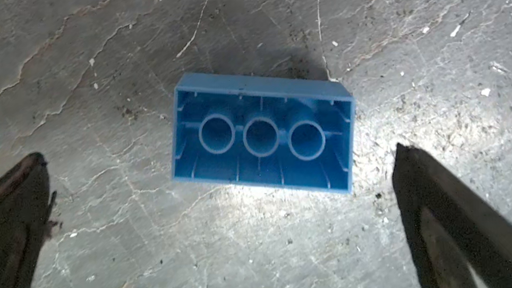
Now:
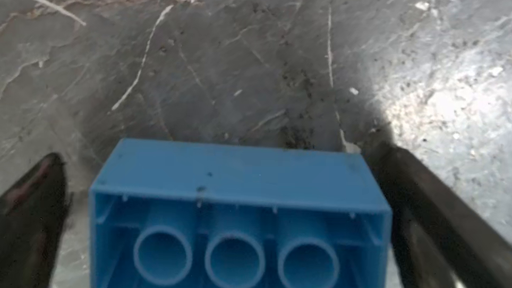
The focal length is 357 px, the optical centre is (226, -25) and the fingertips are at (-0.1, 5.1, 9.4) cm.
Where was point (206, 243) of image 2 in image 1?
[244, 124]
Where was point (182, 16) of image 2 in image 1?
out of view
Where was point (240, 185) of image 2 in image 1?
[264, 87]
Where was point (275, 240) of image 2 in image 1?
[285, 124]
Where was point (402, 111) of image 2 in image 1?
[366, 57]
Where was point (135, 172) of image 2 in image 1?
[200, 81]
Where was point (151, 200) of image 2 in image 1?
[210, 97]
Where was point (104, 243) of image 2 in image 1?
[180, 126]
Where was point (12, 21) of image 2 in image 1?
out of view
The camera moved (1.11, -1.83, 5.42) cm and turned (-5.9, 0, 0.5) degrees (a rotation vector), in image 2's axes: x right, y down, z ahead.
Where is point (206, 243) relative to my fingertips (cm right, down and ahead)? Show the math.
In image 1: (244, 124)
Lens distortion: small
Without the rotation = (244, 124) rotated by (5.9, 0, -0.5) degrees = (244, 82)
Parallax in y = 82 - 243 = -161 px
Pixels from centre = 82 - (-25) = 107 px
Depth = (focal length · move down - pixels from centre · move ahead) / parallax = (357 · (-1.83) - 107 · 5.42) / (-161) = (-653.31 - 579.94) / (-161) = -1233.25 / (-161) = 7.7 cm
Right of the camera ≈ -0.4 cm
Down from the camera ≈ 5.4 cm
From the fingertips = (right, down, depth) - fingertips = (-0.4, 5.4, 7.7) - (-0.1, 5.1, 9.4) = (-0.3, 0.3, -1.7) cm
Would the fingertips close on that exact spot? yes
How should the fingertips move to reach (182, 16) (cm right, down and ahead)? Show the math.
In image 1: out of view, so can't triangulate
Depth ≈ 9.7 cm
Right of the camera = (x - centre x) · depth / focal length = (182 - 226) · 9.7 / 357 = -1.2 cm
Down from the camera = (y - centre y) · depth / focal length = (16 - (-25)) · 9.7 / 357 = 1.1 cm
From the fingertips = (right, down, depth) - fingertips = (-1.2, 1.1, 9.7) - (-0.1, 5.1, 9.4) = (-1.1, -4.0, 0.3) cm
Would the fingertips close on that exact spot? no
